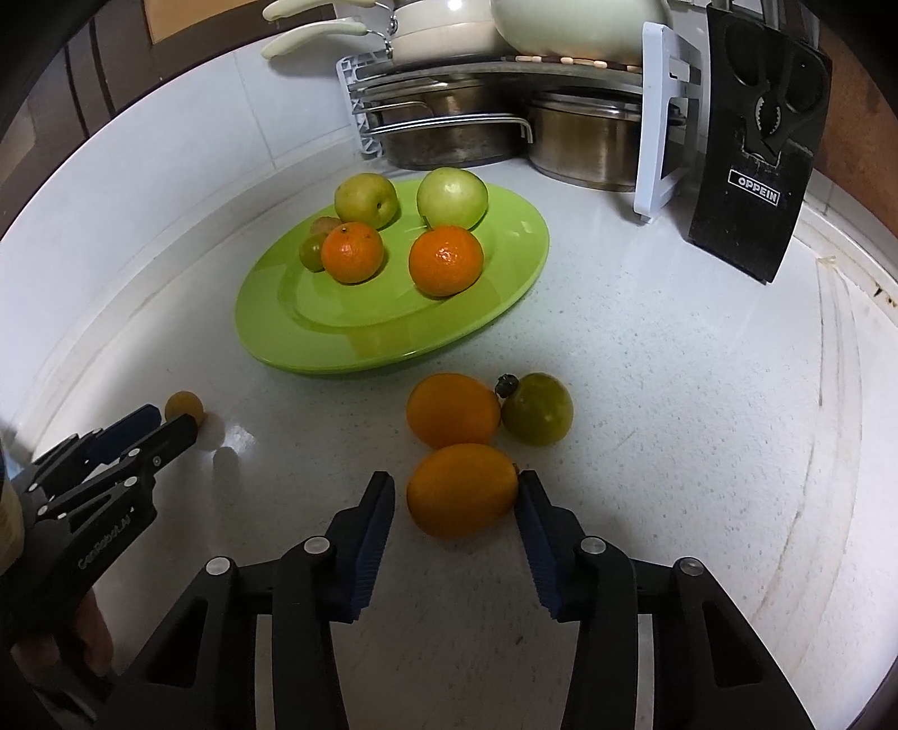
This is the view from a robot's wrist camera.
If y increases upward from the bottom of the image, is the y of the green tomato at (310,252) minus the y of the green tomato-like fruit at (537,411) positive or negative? positive
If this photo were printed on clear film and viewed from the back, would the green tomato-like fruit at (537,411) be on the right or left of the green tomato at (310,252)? left
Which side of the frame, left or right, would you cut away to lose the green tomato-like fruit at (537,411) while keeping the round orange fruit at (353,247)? right
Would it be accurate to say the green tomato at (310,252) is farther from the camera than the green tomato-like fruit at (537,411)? yes
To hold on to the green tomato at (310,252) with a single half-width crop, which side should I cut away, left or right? right
